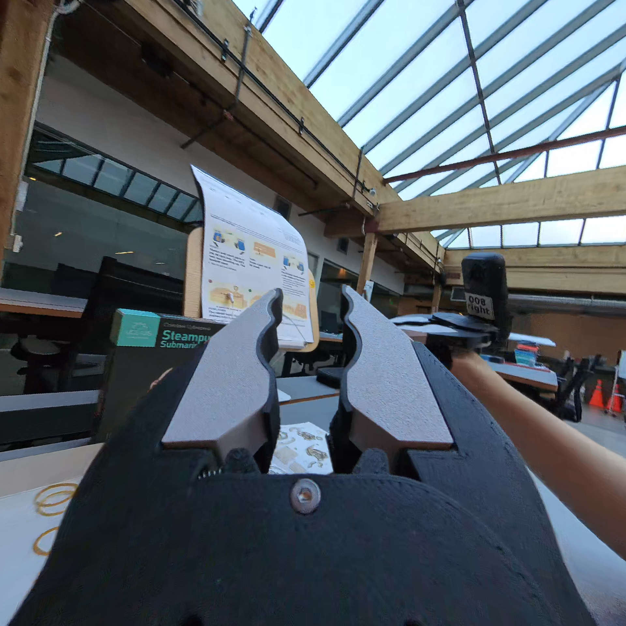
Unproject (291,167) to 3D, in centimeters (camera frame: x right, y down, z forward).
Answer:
(-37.9, -253.9, 459.1)

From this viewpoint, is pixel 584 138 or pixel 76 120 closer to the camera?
pixel 76 120

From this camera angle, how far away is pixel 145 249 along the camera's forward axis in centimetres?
358.3

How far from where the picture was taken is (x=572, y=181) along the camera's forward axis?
3.470 meters

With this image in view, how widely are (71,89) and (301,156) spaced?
2.624 m

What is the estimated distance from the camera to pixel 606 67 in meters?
3.940

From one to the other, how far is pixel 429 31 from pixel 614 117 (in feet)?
11.868

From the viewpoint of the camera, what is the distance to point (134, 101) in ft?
10.641

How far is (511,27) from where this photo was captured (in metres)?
3.426

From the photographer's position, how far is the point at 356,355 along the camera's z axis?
8.8 centimetres

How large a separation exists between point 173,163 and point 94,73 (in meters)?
1.066

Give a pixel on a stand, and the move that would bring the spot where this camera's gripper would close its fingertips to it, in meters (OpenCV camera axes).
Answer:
(193, 274), offset (-0.213, -0.055, 0.316)

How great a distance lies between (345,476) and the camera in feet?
0.174

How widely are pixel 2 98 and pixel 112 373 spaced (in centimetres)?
270.9

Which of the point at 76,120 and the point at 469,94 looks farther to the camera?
the point at 469,94

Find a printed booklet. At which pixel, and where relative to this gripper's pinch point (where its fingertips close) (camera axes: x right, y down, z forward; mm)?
(301, 450), offset (-16, 217, 235)

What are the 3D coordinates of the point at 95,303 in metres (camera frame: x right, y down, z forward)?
(-0.811, -0.035, 0.977)

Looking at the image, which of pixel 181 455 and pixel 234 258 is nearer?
pixel 181 455

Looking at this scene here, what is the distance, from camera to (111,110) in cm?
312.8
